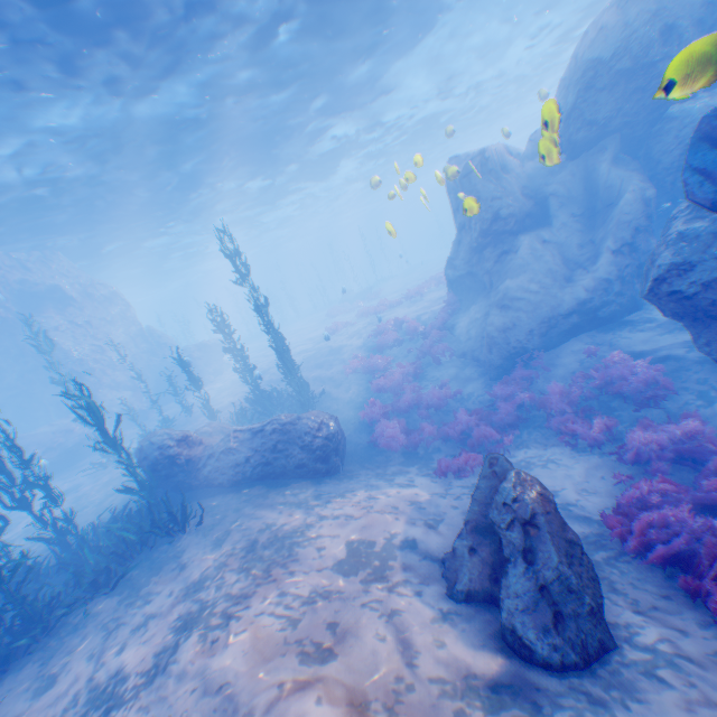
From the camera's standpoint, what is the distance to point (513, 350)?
1302 centimetres

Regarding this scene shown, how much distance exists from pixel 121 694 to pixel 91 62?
615 inches

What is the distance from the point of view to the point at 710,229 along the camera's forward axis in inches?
297

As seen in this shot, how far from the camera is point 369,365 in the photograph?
1864 centimetres

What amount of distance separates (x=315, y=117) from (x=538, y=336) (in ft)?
59.5

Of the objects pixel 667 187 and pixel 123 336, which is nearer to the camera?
pixel 667 187

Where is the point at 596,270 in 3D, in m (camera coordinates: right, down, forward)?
(7.98, -2.95, 12.02)

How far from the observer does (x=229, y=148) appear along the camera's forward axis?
20344 mm

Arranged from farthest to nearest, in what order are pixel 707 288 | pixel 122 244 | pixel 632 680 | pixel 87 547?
pixel 122 244
pixel 87 547
pixel 707 288
pixel 632 680

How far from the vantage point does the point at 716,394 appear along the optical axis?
8.60m

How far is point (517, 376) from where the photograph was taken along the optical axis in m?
12.6

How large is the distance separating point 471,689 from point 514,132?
69.0 metres

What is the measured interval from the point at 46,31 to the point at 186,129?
7.53 m

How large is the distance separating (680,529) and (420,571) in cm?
392

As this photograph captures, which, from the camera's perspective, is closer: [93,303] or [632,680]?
[632,680]

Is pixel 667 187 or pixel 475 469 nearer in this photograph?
pixel 475 469

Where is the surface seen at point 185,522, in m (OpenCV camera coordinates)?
(-4.48, 4.25, 9.29)

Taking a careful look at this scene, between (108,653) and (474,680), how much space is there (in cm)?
604

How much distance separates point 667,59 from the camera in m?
10.8

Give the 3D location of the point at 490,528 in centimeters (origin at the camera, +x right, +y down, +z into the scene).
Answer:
(208, 268, 566)

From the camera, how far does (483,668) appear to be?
3959mm

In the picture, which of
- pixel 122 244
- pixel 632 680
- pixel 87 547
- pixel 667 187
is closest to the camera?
pixel 632 680

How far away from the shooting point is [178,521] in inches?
374
